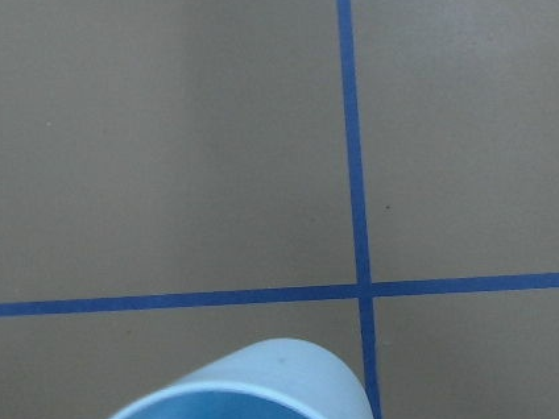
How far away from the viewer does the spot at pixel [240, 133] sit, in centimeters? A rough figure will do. 44
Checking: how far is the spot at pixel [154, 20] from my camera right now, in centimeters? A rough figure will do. 46
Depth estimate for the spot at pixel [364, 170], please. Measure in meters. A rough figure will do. 0.42
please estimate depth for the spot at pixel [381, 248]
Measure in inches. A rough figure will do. 17
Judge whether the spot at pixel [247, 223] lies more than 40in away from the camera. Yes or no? No
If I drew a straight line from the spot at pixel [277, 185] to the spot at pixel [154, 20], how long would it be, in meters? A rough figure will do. 0.16
